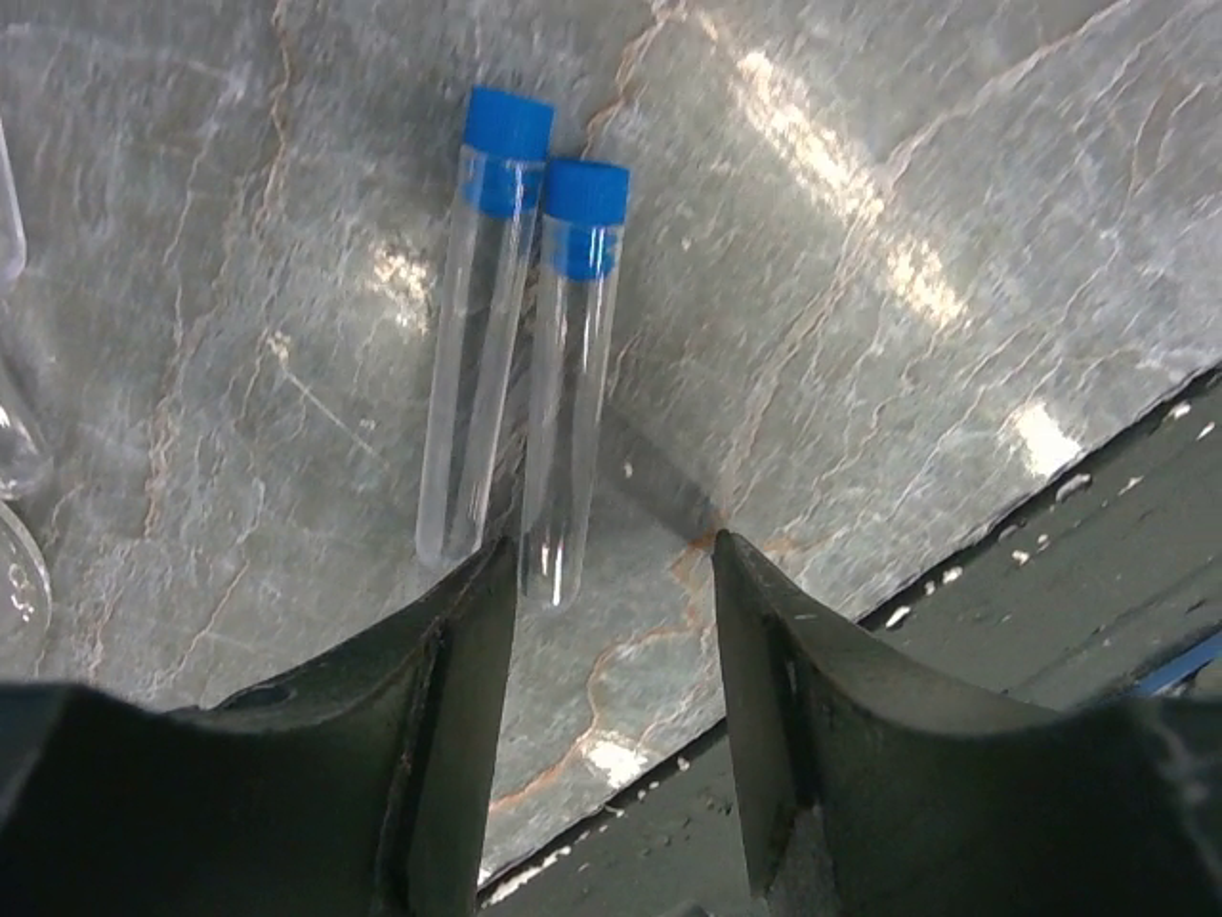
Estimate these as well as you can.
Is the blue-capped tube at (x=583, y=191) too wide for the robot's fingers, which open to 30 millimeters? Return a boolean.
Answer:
False
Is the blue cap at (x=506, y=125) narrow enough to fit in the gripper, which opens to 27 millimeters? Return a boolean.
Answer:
True
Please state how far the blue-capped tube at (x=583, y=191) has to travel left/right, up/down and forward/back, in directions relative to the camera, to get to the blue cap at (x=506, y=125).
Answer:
11 millimeters to the left / 8 millimeters up / 5 millimeters back.
